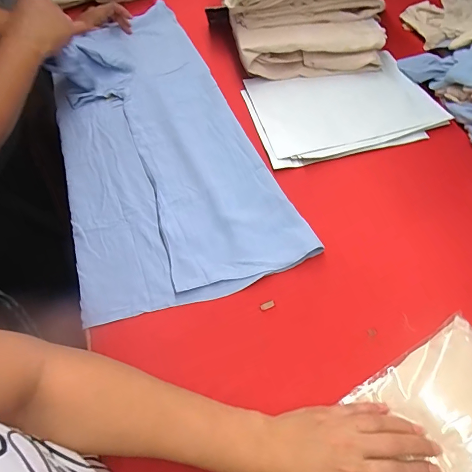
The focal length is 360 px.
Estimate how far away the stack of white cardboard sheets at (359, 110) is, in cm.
59.5
